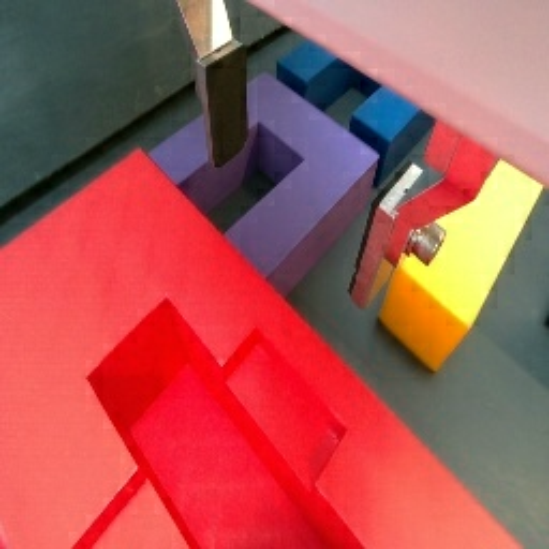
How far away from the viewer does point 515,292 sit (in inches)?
7.69

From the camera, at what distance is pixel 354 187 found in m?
0.20

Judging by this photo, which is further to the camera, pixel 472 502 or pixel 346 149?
pixel 346 149

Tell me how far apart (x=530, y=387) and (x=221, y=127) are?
0.595ft

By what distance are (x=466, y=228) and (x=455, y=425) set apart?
2.88 inches

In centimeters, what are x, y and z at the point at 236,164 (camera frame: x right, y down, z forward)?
(-2.0, -5.6, 22.0)

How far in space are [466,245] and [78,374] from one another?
172mm

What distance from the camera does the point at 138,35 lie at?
0.25 meters

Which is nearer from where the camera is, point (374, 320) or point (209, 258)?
point (209, 258)

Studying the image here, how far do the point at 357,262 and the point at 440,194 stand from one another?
0.121 feet

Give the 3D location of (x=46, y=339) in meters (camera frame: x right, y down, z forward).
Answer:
(-0.079, 0.017, 0.119)

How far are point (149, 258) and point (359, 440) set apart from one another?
0.09 meters

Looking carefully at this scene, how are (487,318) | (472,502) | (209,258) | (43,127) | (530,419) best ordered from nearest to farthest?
(472,502) → (209,258) → (530,419) → (487,318) → (43,127)

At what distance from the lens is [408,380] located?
0.17 metres

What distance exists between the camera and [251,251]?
169 millimetres

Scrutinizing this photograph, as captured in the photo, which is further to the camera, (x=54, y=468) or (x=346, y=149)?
(x=346, y=149)

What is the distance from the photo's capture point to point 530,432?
0.523 ft

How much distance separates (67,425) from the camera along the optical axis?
0.348 ft

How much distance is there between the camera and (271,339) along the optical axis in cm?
12.0

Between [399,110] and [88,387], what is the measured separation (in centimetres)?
21.6

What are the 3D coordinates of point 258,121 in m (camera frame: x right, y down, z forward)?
(-0.006, -0.075, 0.217)

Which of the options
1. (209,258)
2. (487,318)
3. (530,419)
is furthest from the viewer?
(487,318)

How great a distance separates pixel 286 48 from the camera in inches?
12.38
